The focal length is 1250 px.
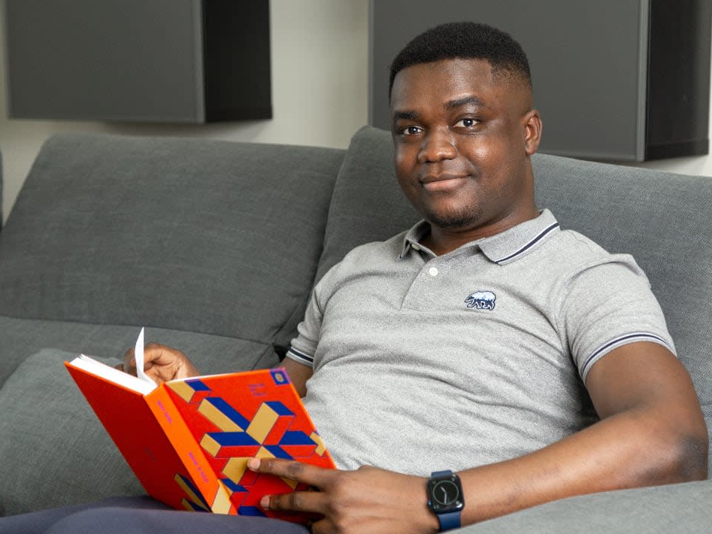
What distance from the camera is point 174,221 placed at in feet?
7.43

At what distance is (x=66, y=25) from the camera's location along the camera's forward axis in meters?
3.02

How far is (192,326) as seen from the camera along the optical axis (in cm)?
218

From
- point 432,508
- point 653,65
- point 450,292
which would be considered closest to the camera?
point 432,508

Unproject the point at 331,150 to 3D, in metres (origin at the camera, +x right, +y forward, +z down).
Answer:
(-0.04, 2.23, -0.21)

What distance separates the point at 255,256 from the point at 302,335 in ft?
1.14

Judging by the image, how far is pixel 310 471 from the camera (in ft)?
4.41

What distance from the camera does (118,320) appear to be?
2.26m

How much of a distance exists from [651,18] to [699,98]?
0.23 meters

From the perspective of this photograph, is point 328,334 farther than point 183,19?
No

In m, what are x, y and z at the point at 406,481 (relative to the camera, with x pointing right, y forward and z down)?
(0.05, 1.31, 0.22)

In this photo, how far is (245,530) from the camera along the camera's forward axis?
1319 mm

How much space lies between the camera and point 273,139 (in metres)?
2.98

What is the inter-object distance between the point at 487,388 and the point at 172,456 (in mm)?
395

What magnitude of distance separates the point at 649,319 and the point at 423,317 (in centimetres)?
31

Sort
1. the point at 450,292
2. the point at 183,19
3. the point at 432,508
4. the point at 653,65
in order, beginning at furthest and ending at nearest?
the point at 183,19 → the point at 653,65 → the point at 450,292 → the point at 432,508

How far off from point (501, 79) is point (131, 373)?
0.62m

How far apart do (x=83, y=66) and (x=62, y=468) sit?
1.33m

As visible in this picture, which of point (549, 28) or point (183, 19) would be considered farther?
point (183, 19)

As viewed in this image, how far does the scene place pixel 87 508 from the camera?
4.90ft

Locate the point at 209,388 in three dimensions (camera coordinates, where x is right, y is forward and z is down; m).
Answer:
(-0.15, 1.29, 0.13)

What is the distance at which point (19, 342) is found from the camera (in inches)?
91.0
